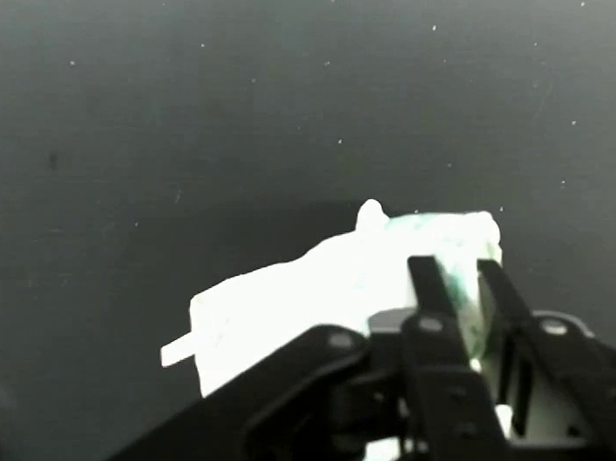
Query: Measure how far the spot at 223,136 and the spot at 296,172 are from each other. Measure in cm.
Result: 4.3 centimetres
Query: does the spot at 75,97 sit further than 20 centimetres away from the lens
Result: Yep
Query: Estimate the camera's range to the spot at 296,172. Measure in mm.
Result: 341 millimetres
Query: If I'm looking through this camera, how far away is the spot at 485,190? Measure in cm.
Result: 34.0 centimetres
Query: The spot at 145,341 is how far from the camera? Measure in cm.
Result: 38.9 centimetres
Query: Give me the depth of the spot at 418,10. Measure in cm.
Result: 30.6 centimetres
